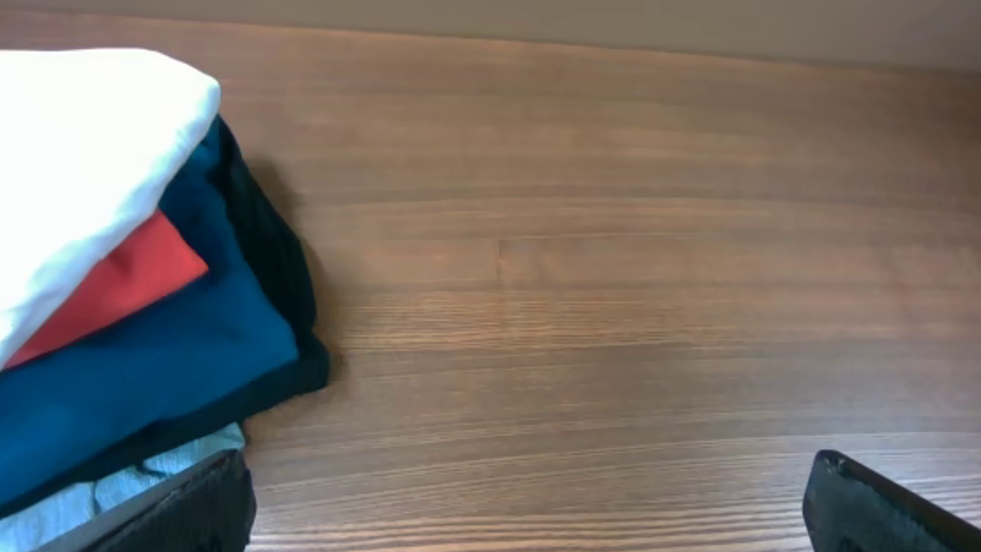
To get the tool pointing straight at the white fabric @ (92, 119), which way do I go and by how much?
a) 210 mm to the left and 21 mm up b) 210 mm to the left and 21 mm down c) 210 mm to the right and 21 mm down d) 210 mm to the right and 21 mm up
-> a
How far is the cloth @ (154, 265) from the end effector fingertips?
a) 264 mm b) 387 mm c) 566 mm
-> a
Please report the distance between the lens and the white fabric @ (92, 119).
a) 1082 mm b) 270 mm c) 541 mm
-> b
